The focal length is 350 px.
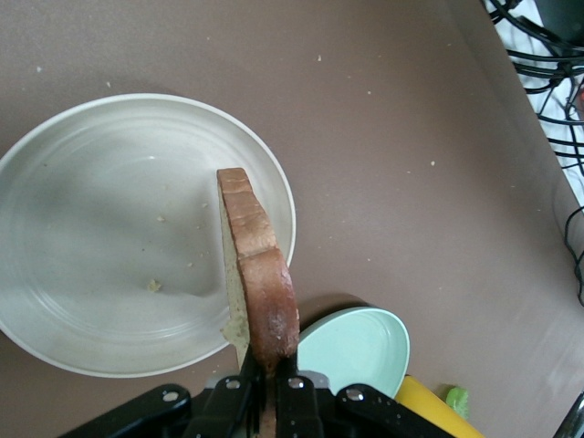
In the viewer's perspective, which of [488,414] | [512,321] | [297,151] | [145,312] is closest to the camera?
[145,312]

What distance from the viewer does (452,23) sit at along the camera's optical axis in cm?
33.8

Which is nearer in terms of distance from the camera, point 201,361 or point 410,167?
point 201,361

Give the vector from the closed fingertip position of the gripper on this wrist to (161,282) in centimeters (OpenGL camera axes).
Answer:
(-8.9, 1.8, -9.8)

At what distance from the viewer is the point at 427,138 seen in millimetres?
371

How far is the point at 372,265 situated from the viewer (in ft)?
1.284

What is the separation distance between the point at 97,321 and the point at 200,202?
0.355 ft

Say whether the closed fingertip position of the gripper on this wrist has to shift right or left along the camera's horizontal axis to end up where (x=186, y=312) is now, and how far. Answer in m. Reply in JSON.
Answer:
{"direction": "left", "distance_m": 0.076}

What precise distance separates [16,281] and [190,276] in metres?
0.106

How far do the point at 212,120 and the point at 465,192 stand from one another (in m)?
0.333

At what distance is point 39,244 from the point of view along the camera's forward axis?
210 mm

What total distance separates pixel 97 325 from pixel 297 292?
0.174 meters

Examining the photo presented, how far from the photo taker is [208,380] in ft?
1.023

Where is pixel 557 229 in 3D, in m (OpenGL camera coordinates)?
(0.454, -0.011, -0.604)

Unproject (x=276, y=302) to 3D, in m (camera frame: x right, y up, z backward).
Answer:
(-0.007, -0.029, -0.131)

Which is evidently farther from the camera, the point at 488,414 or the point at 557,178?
the point at 488,414

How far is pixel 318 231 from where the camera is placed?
33.6 centimetres

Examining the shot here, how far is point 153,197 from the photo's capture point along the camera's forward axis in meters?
0.242

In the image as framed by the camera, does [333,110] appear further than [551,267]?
No

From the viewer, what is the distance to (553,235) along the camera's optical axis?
60.2 centimetres

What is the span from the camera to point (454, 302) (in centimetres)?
50.6

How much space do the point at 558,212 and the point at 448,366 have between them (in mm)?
316

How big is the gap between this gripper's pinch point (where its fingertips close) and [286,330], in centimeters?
4.0

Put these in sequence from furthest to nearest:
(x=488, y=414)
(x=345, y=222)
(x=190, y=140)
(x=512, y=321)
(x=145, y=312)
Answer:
(x=488, y=414), (x=512, y=321), (x=345, y=222), (x=145, y=312), (x=190, y=140)

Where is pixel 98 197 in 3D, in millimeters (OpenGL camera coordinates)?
(-125, 16, -223)

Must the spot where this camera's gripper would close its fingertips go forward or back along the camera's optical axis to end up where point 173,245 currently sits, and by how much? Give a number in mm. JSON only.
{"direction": "forward", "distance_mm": 95}

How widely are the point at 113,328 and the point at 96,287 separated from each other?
35mm
